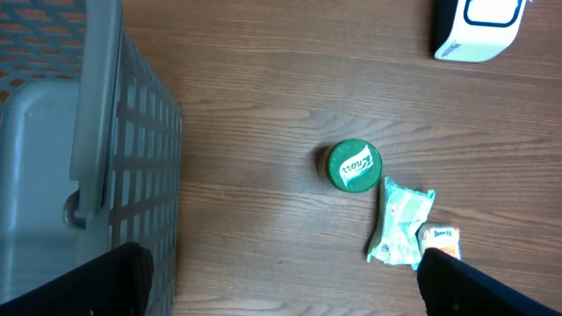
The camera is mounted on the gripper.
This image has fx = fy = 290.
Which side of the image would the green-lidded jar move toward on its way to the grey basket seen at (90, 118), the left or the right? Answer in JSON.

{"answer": "left"}

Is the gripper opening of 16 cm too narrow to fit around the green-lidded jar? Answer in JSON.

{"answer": false}

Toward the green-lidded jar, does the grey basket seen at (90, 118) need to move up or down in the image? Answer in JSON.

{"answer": "down"}

